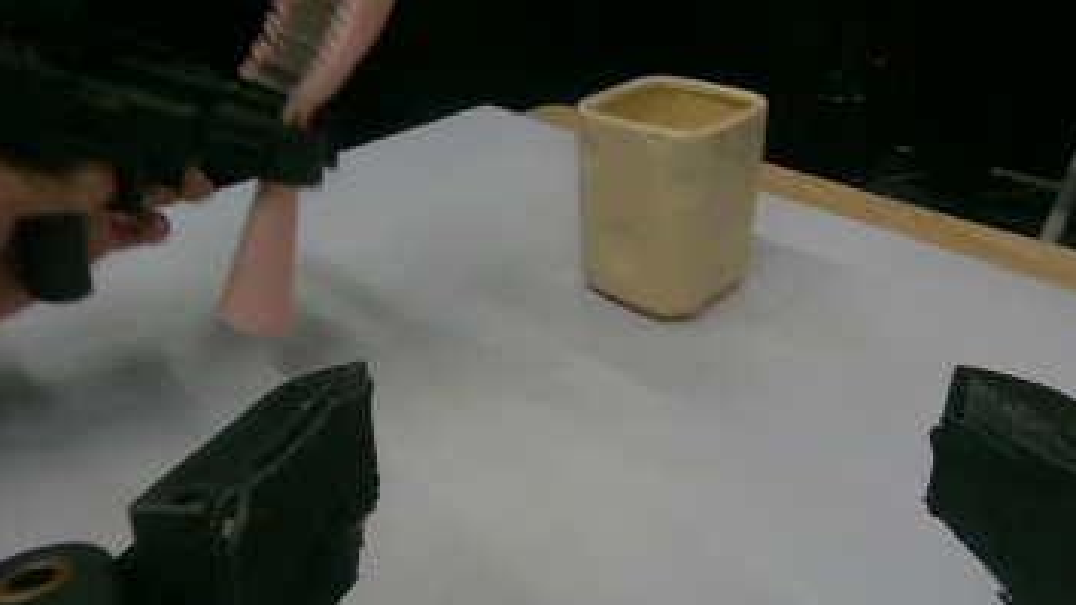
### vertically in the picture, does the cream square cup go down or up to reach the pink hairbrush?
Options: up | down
up

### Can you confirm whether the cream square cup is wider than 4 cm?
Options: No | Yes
Yes

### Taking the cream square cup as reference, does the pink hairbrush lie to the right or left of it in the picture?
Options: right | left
left

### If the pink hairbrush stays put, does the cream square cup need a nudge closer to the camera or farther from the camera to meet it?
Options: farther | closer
closer

